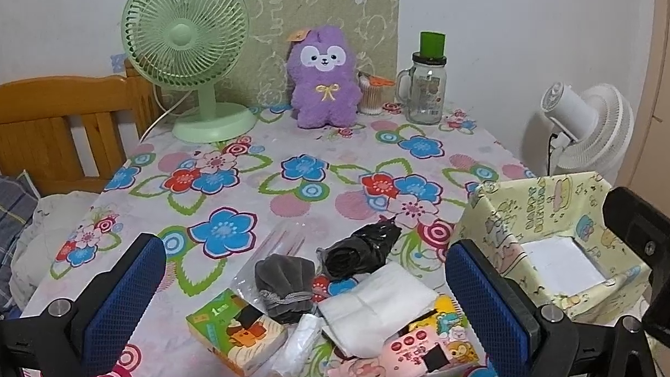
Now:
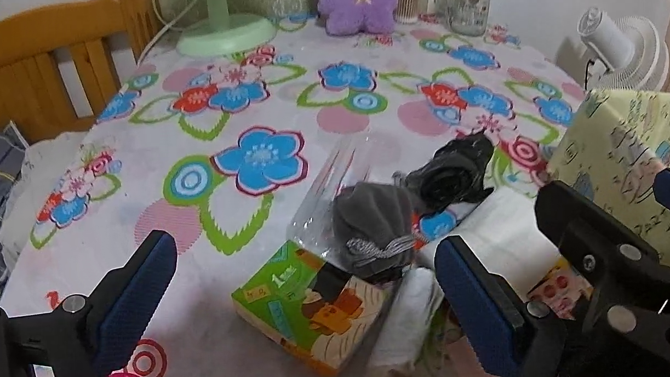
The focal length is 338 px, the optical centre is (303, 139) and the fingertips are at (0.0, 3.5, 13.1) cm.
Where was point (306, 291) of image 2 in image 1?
[232, 320]
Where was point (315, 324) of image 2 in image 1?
[233, 339]
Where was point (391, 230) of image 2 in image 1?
[291, 287]
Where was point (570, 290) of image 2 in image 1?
[426, 341]
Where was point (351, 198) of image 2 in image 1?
[265, 264]
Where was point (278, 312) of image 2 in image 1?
[211, 330]
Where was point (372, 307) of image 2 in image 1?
[272, 334]
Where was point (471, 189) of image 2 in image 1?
[366, 263]
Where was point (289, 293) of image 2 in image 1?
[220, 320]
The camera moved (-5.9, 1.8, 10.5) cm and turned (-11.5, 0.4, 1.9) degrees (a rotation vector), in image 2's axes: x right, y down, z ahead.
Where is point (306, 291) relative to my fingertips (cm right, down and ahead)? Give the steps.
Same point in image 1: (232, 320)
Lens distortion: too large to triangulate
Estimated depth ≈ 17.0 cm
Right of the camera ≈ 0.2 cm
Down from the camera ≈ 8.2 cm
Offset = (right, down, depth) - fingertips = (0.2, 8.2, 17.0) - (0.0, 3.5, 13.1) = (0.2, 4.7, 3.9) cm
If I closed now, would that point be between the fingertips? no
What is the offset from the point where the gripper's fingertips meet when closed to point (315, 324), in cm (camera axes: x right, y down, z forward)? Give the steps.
Same point in image 1: (233, 339)
Lens distortion: too large to triangulate
Estimated depth ≈ 15.4 cm
Right of the camera ≈ 0.6 cm
Down from the camera ≈ 9.4 cm
Offset = (right, down, depth) - fingertips = (0.6, 9.4, 15.4) - (0.0, 3.5, 13.1) = (0.6, 5.9, 2.3) cm
If I closed now, would that point be between the fingertips? no
